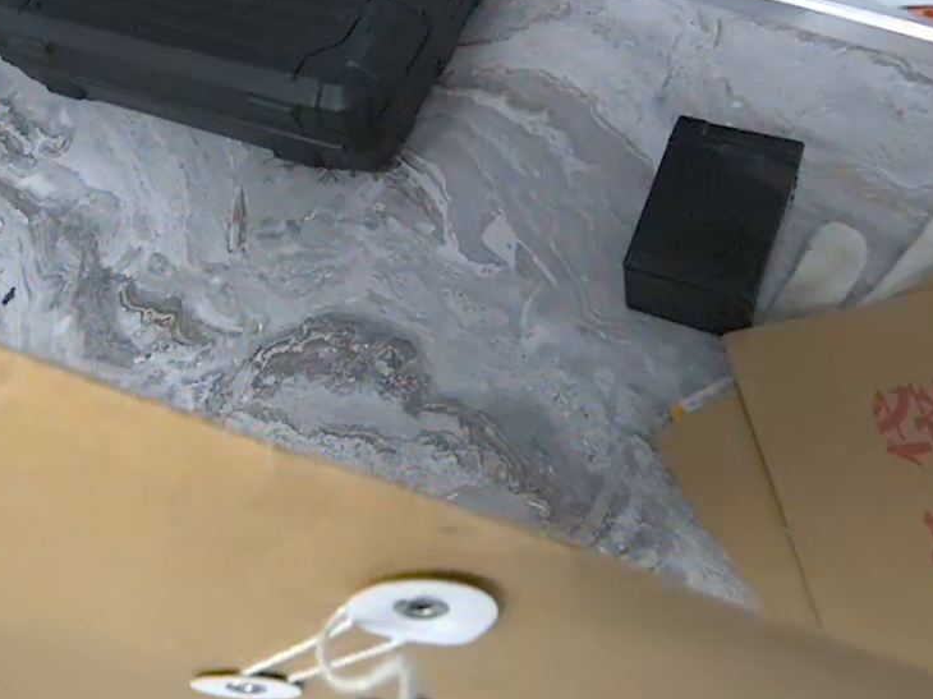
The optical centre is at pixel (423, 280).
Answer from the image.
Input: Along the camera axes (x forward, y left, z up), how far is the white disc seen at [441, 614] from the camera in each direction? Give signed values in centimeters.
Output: 14.6, -0.7, -5.5
